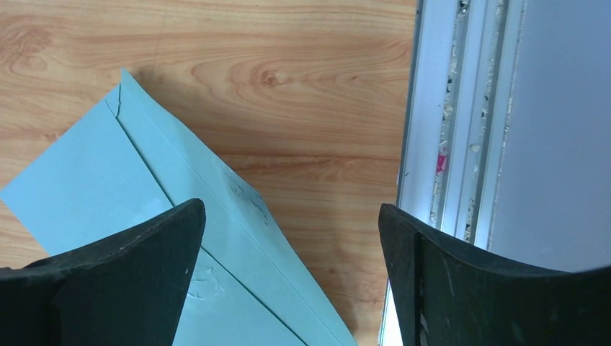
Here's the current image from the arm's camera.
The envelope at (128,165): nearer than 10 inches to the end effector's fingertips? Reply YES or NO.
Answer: YES
